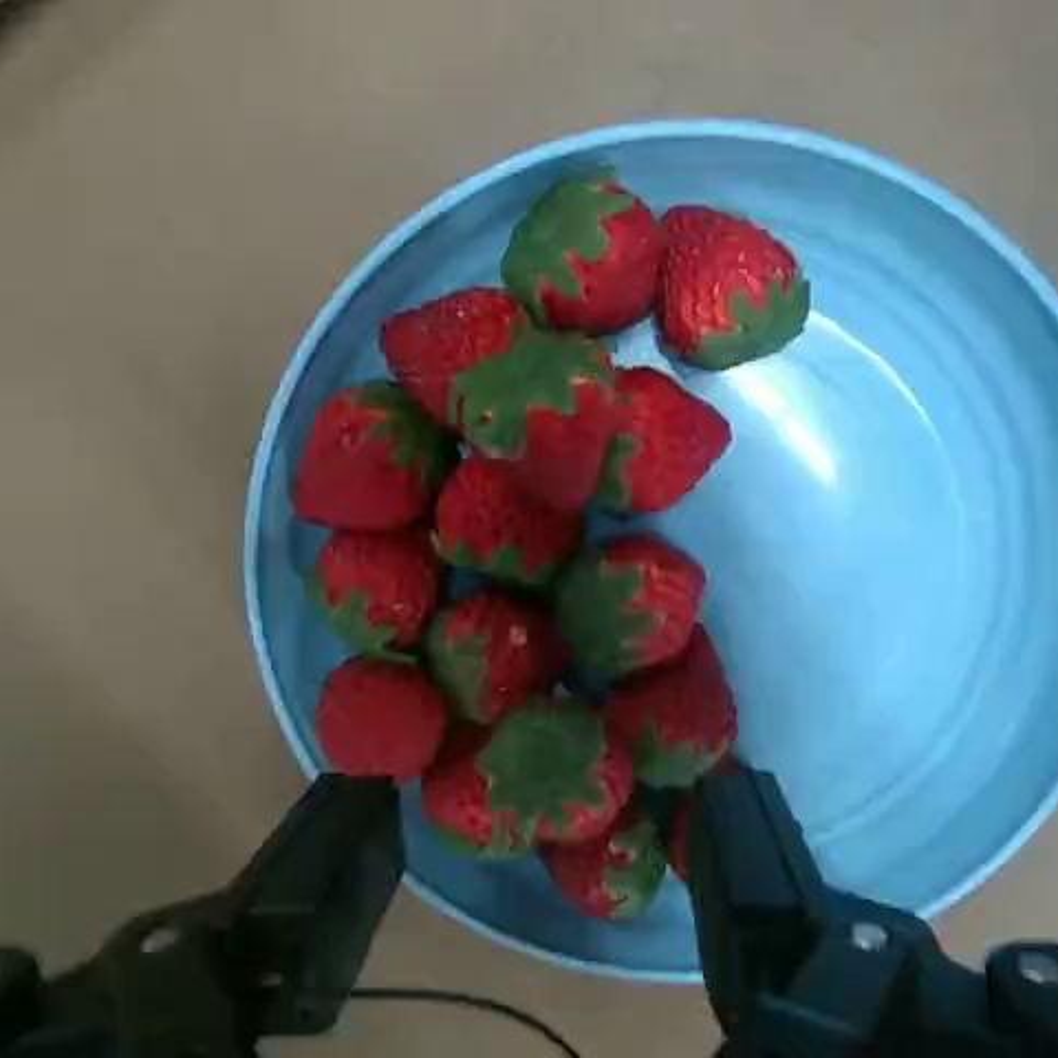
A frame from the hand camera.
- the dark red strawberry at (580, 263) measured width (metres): 0.030
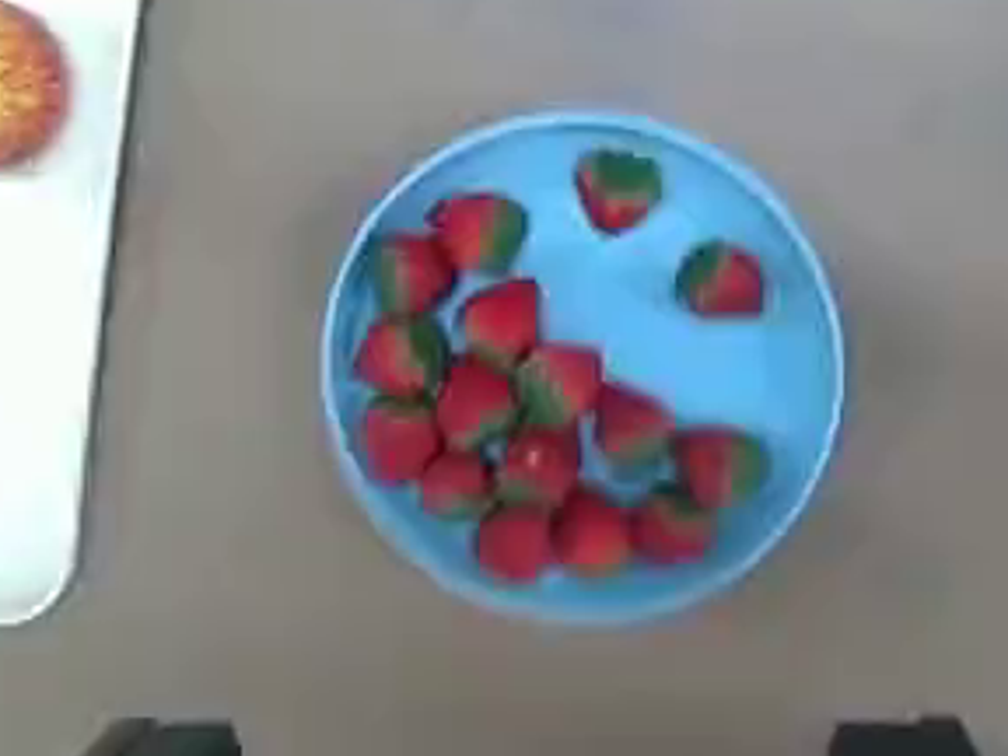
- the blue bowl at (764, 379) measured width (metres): 0.198
